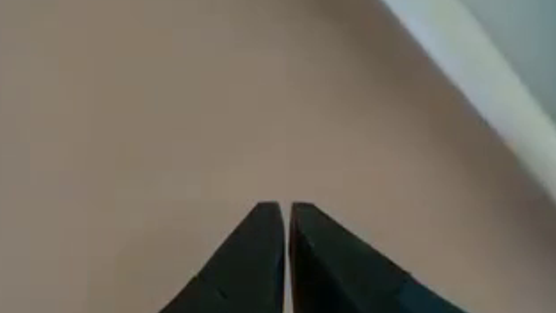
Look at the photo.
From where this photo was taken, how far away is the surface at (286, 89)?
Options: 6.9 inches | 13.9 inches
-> 6.9 inches
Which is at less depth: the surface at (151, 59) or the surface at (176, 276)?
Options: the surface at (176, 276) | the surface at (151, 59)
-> the surface at (151, 59)
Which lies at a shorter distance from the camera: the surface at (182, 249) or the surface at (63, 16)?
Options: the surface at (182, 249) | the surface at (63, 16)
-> the surface at (63, 16)
